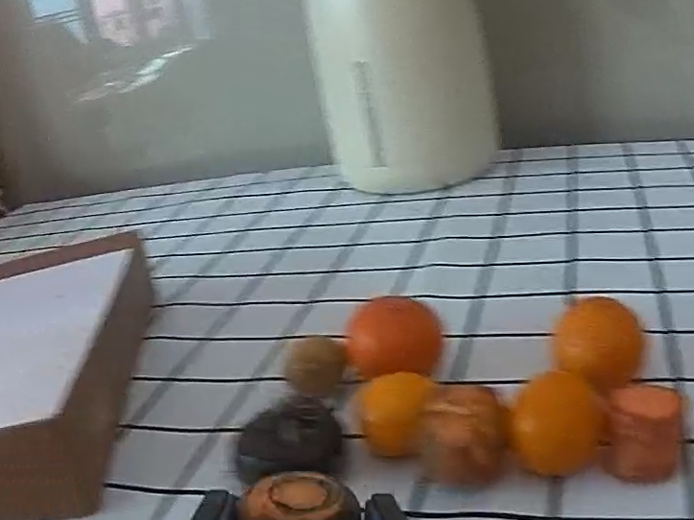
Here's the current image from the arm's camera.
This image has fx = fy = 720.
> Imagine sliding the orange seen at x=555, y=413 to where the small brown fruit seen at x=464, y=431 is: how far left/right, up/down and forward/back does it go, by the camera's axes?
1.2 inches to the left, 0.2 inches down, 0.0 inches forward.
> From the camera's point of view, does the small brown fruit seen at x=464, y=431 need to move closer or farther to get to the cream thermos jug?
Farther.
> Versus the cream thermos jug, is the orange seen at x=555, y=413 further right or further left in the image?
Right.
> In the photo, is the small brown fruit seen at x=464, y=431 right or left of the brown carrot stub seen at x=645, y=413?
Left.
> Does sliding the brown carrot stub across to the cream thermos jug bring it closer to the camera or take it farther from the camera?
Farther.
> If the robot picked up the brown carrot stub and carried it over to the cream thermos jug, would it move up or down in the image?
Up.
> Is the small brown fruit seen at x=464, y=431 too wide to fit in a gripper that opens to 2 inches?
Nope.
